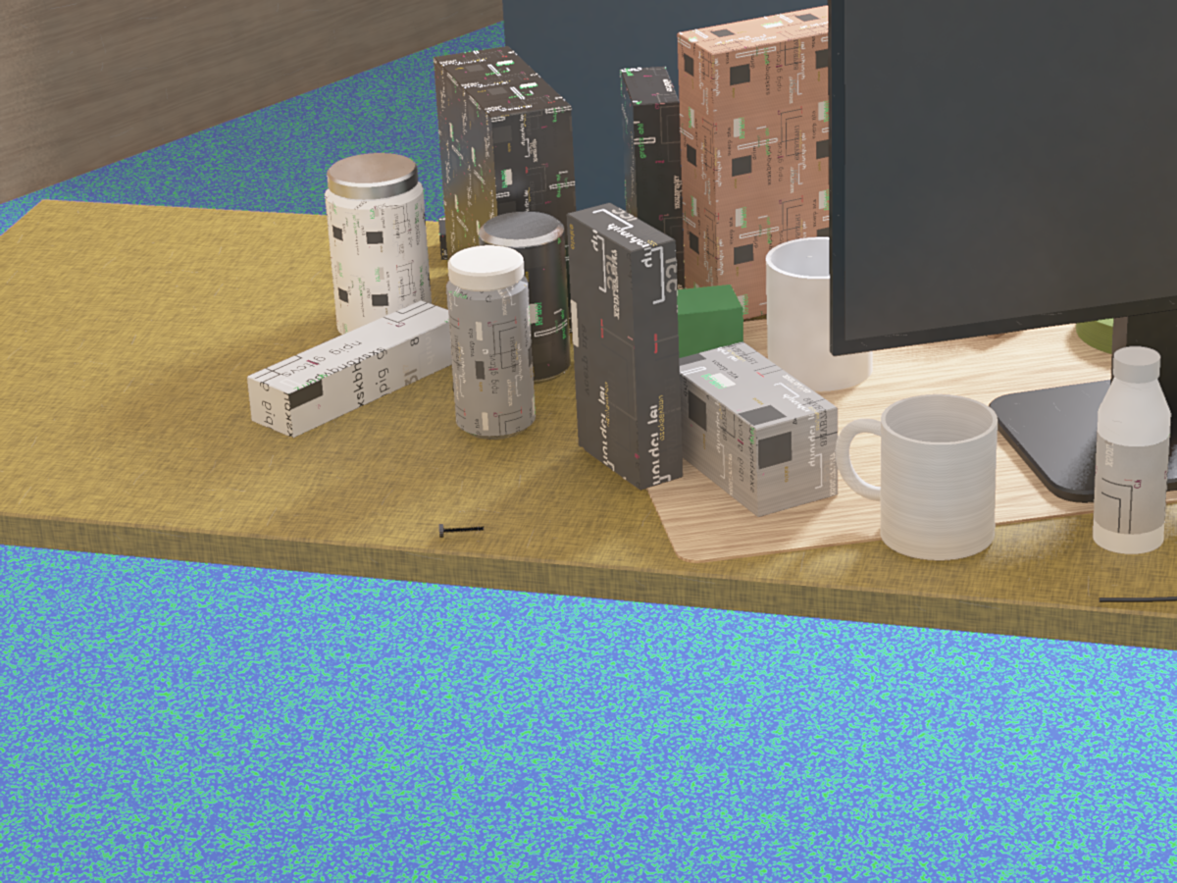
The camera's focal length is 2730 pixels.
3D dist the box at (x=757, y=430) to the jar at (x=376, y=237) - 0.43 m
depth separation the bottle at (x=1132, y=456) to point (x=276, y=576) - 1.33 m
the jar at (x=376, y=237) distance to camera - 2.17 m
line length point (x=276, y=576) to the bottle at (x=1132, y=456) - 1.52 m
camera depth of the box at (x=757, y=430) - 1.89 m
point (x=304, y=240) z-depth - 2.43 m
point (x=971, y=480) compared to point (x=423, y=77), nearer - point (x=971, y=480)
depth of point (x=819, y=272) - 2.14 m
